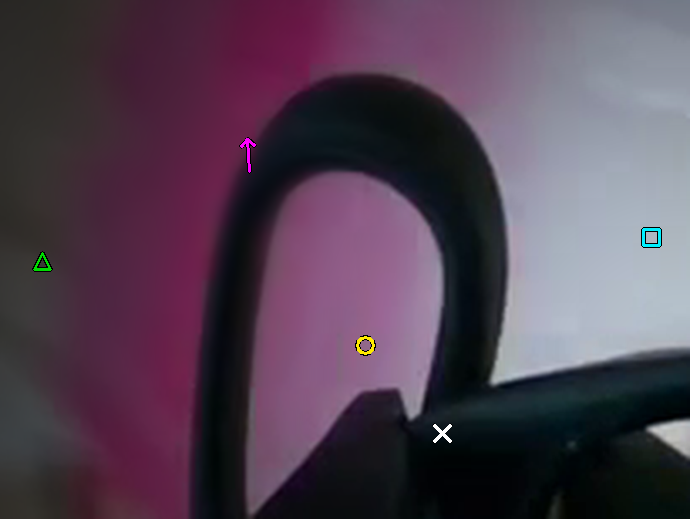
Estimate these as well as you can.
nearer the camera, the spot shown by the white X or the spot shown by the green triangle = spot shown by the white X
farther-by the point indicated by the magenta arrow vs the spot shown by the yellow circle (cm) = 8.1
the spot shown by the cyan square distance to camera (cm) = 24.5
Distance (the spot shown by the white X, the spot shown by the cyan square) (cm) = 16.5
